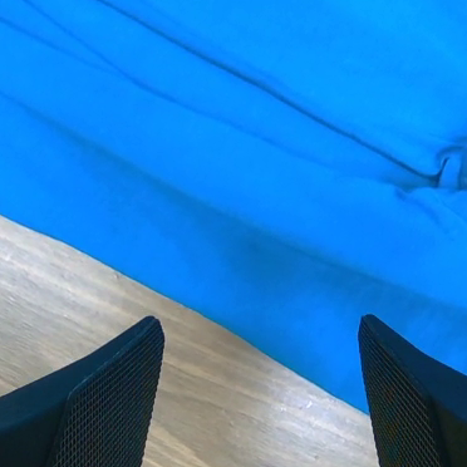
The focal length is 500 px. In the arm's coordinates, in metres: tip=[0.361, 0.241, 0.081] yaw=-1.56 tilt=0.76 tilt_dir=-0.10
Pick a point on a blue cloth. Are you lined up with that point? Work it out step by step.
Blue cloth: pixel (305, 146)
Going straight down, the gripper lands at: (250, 295)
Offset right in the image ≈ 0.023 m
Offset up in the image ≈ 0.059 m
Image right, in the arm's axes = (cos(yaw), sin(yaw)) = (cos(-1.56), sin(-1.56)) = (0.011, -1.000)
Image up, in the arm's axes = (-sin(yaw), cos(yaw)) = (1.000, 0.011)
Move = offset right * image right + offset up * image up = 0.023 * (0.011, -1.000) + 0.059 * (1.000, 0.011) = (0.059, -0.022) m
New position = tip + move = (0.361, 0.241) + (0.059, -0.022) = (0.420, 0.219) m
Length of the move = sqrt(0.059^2 + (-0.022)^2) = 0.063 m
Lined up (within 0.02 m)? 0.063 >= 0.02, so no
